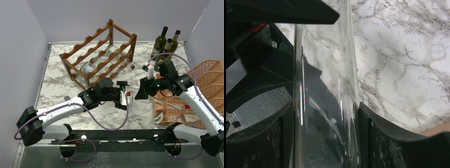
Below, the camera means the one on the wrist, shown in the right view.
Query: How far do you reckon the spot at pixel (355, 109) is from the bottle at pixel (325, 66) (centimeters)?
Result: 4.0 cm
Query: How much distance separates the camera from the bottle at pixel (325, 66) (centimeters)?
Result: 12.2 cm
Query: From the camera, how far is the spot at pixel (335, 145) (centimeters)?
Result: 10.4 cm
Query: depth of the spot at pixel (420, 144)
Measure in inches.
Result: 1.7 in
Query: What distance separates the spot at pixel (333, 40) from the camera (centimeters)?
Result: 13.0 cm
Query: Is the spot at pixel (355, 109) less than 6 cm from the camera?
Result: nope
